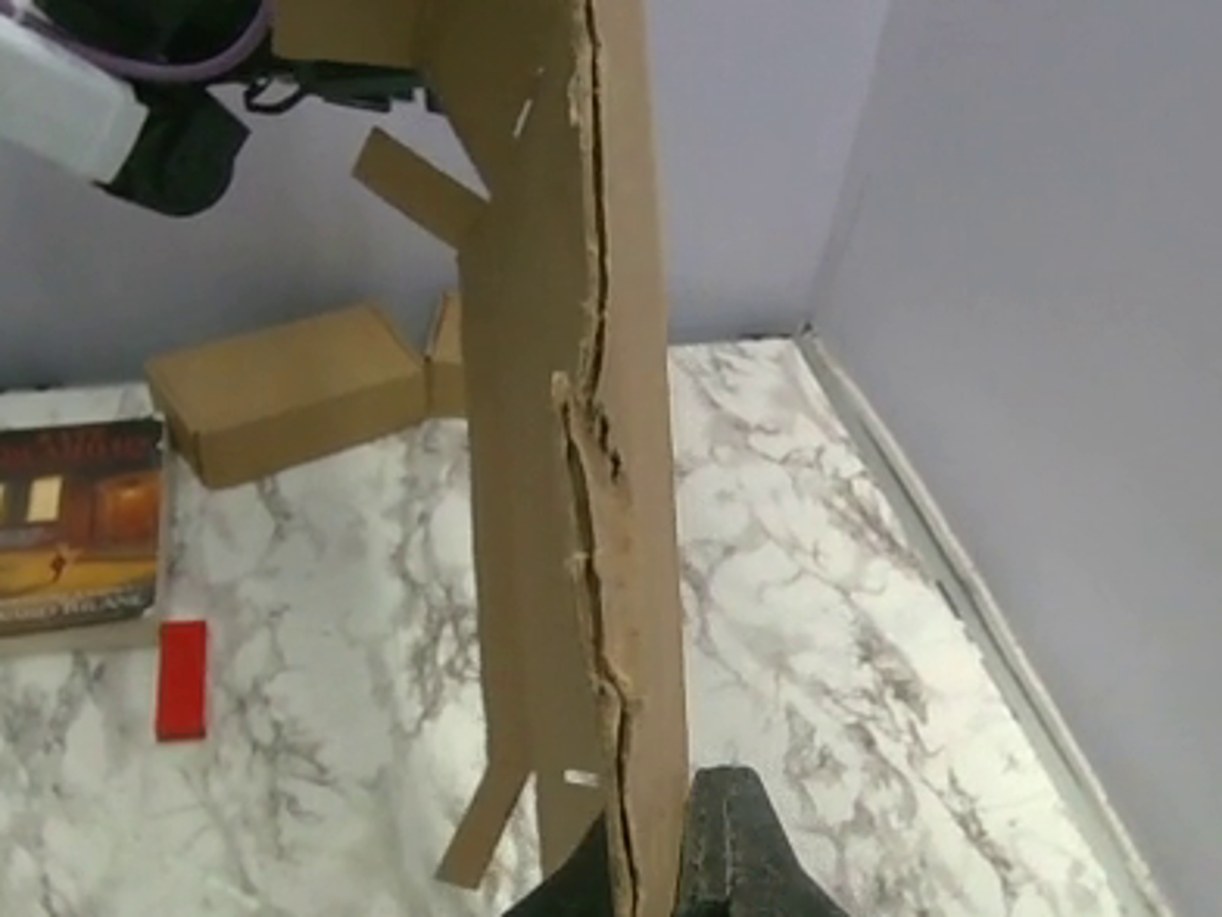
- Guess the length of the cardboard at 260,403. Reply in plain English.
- close to 0.187 m
